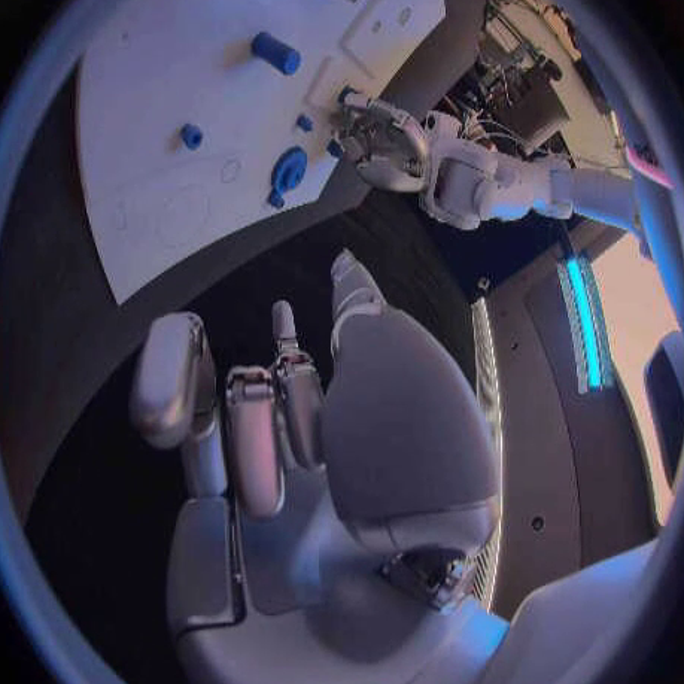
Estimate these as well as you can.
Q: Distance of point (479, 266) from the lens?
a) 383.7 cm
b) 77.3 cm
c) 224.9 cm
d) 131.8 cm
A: c
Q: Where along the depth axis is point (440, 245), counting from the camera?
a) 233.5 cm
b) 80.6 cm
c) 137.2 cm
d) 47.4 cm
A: a
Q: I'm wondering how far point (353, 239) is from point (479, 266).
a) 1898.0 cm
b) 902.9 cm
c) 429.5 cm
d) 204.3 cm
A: d
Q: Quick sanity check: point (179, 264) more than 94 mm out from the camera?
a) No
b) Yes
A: b
